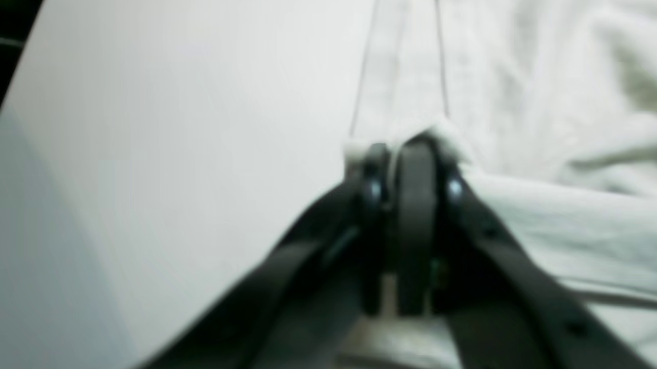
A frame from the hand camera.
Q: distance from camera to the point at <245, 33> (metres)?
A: ~0.22 metres
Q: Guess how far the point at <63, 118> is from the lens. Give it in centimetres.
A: ~23 centimetres
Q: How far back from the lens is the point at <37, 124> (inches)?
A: ~9 inches
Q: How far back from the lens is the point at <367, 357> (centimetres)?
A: ~17 centimetres
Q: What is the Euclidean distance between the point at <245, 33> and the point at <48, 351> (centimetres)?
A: ~17 centimetres
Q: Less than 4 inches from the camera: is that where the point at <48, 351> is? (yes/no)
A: no
